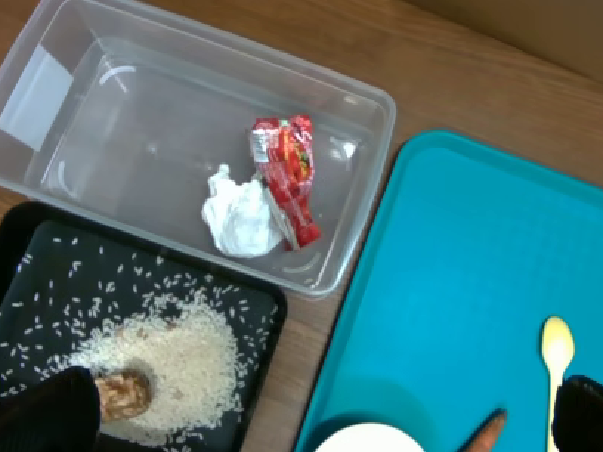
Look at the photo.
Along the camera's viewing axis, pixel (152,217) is 19.0 in out.
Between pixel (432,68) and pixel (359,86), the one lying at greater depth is pixel (432,68).
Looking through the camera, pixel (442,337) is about 18.7 in away.
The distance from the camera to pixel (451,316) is 18.8 in.
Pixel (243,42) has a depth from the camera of 16.7 in.
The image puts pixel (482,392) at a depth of 18.3 in.
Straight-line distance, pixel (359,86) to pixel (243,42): 4.3 in.
